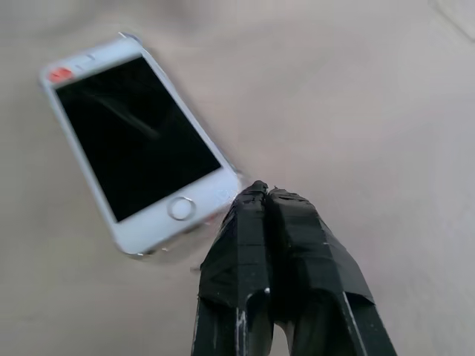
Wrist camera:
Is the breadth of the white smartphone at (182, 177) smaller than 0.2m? Yep
